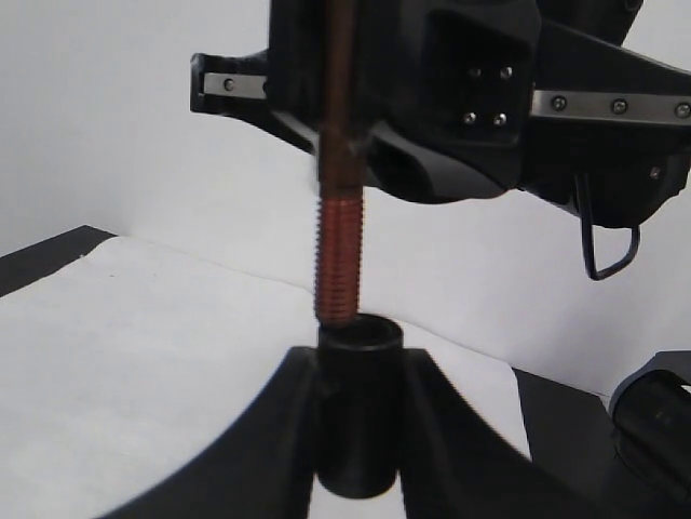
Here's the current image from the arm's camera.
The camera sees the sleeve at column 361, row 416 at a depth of 10.0 centimeters.
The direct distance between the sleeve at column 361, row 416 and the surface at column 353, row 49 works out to 6.7 centimeters.
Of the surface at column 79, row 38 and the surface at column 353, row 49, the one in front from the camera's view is the surface at column 353, row 49.
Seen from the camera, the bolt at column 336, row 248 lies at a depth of 10.0 centimeters.
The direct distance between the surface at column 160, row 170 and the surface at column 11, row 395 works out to 36.7 centimeters.
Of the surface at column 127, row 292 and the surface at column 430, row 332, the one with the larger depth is the surface at column 430, row 332.
